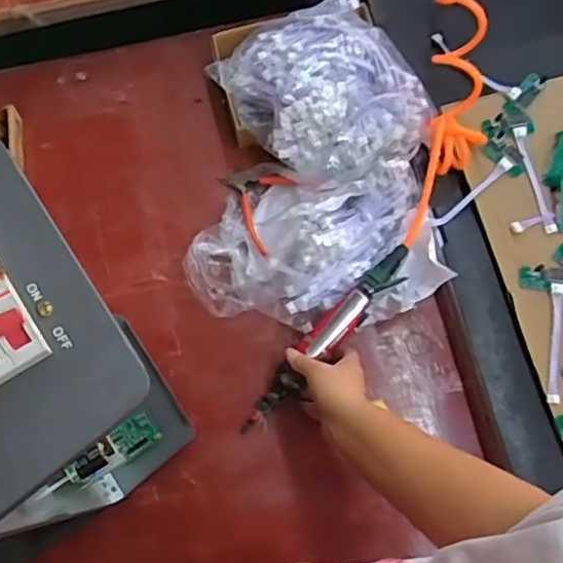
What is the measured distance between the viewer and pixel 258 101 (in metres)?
0.787

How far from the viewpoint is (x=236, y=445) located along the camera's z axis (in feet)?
2.360

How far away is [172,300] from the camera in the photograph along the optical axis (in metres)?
0.766

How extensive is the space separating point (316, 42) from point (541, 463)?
1.817 feet

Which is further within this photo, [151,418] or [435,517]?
[151,418]

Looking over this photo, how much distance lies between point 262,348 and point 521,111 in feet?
1.408

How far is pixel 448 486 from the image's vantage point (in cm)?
50.4

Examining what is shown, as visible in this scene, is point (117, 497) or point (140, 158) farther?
point (140, 158)

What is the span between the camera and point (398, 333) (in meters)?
0.775

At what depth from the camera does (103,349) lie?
315 mm

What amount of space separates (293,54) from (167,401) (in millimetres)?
435

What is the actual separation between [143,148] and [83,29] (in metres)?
0.532

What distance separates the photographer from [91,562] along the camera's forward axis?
0.651 metres

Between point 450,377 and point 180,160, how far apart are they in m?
0.444

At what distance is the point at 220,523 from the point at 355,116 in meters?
0.507

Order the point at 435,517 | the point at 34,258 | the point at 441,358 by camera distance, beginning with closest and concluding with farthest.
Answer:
the point at 34,258 → the point at 435,517 → the point at 441,358

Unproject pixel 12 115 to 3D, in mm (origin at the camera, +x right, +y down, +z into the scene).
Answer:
(-349, -214, 791)

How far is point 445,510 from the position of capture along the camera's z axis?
501mm

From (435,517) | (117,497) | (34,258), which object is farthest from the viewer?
(117,497)

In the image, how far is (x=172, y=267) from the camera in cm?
78.1

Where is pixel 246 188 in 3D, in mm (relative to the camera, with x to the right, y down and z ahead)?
(-47, -120, 801)

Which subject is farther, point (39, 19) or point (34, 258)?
point (39, 19)

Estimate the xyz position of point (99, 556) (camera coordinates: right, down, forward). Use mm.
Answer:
(-207, 311, 655)
